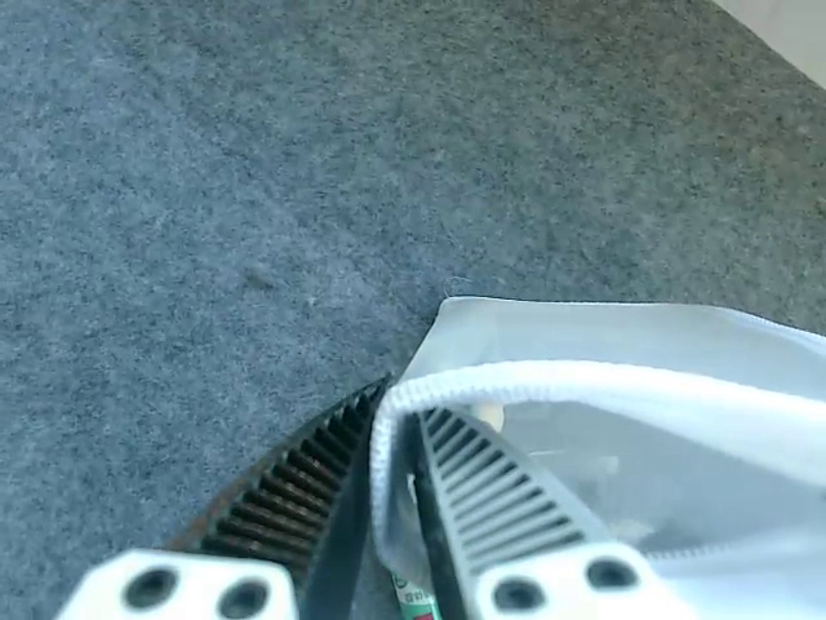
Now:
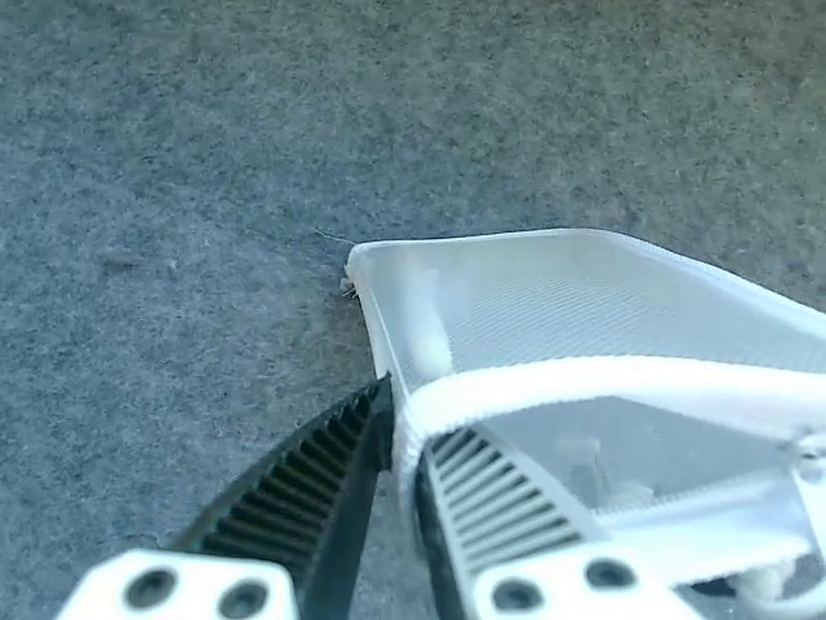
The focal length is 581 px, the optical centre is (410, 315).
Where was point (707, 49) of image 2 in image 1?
out of view
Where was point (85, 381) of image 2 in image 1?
[189, 382]
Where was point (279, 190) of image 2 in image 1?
[432, 267]
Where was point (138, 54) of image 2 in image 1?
[345, 98]
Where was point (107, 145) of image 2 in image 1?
[289, 168]
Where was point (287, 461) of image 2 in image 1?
on the gripper
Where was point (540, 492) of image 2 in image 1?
on the gripper
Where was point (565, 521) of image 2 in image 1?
on the gripper
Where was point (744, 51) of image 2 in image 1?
out of view
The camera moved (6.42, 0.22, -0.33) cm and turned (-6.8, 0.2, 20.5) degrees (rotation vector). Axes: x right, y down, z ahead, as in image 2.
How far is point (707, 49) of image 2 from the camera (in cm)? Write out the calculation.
In image 1: out of view, so can't triangulate
Estimated depth ~ 35.5 cm
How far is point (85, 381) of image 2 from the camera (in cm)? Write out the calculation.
In image 1: (189, 382)
Lens distortion: small
Without the rotation = (189, 382) rotated by (6.8, -0.2, -20.5) degrees = (215, 387)
Disparity in x = 215 - 85 = 130 px
Pixels from centre = 215 - 410 = -195 px
Depth = (focal length * move right - pixels from centre * move ahead) / disparity = (581 * 6.42 - (-195) * (-0.33)) / 130 = (3730.02 - 64.35) / 130 = 3665.67 / 130 = 28.2 cm
